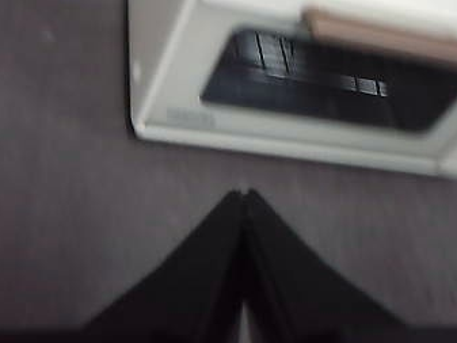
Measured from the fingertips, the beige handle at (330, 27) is 0.296 metres away.
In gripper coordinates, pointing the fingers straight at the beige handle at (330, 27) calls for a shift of 0.057 metres right and 0.035 metres down.
